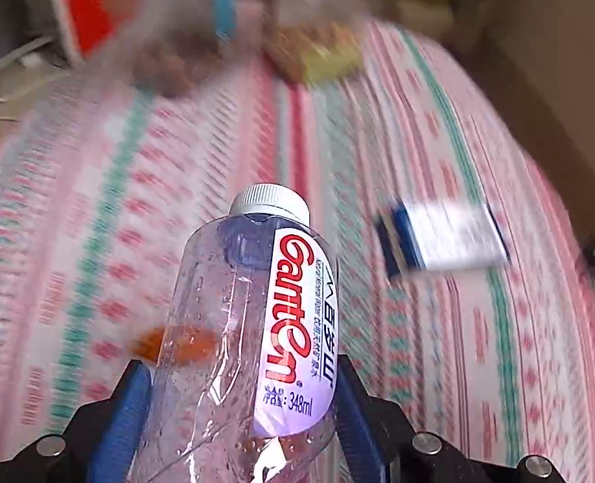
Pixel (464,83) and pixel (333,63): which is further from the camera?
pixel (464,83)
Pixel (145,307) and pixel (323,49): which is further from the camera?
pixel (323,49)
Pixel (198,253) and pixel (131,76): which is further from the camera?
pixel (131,76)
